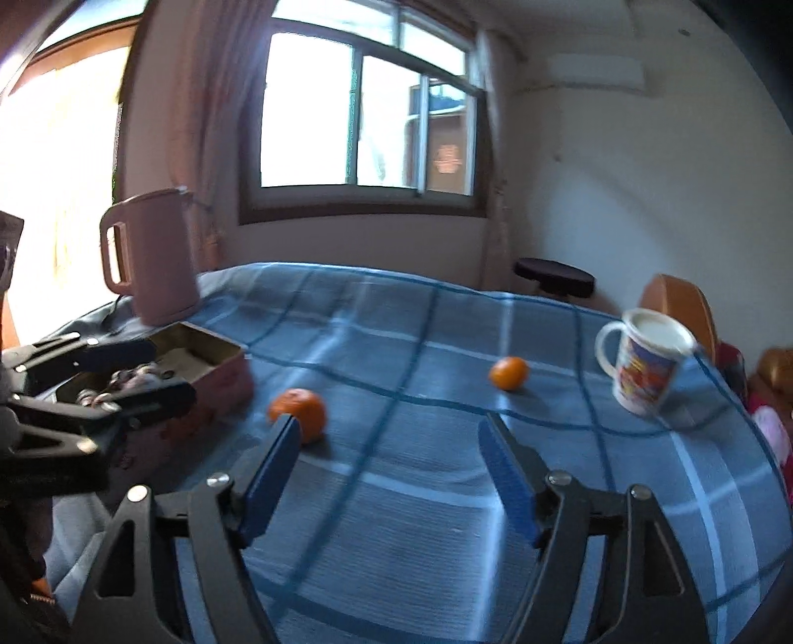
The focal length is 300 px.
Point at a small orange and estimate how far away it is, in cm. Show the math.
Location: (508, 373)
Endpoints: (498, 389), (519, 357)
Apparent size = sqrt((519 - 498)**2 + (389 - 357)**2) = 38 px
Real size ~ 3.9 cm
Depth = focal length * real size / apparent size = 300 * 3.9 / 38 = 30.8 cm
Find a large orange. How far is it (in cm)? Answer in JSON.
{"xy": [298, 406], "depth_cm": 21.7}
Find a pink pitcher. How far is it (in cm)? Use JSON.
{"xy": [154, 253], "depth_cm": 37.5}
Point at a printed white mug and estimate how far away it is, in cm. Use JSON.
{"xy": [645, 364], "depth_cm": 22.7}
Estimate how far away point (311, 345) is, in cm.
36.5
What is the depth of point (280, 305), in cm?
44.5
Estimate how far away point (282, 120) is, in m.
1.076
